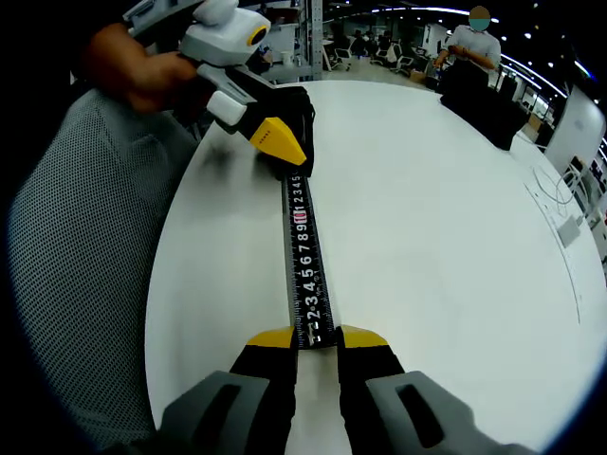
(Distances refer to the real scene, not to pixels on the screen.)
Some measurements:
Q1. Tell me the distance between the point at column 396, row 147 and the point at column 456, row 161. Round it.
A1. approx 4in

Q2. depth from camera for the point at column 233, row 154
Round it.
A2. The depth is 10in.

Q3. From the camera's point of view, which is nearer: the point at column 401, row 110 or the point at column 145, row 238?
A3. The point at column 145, row 238 is closer.

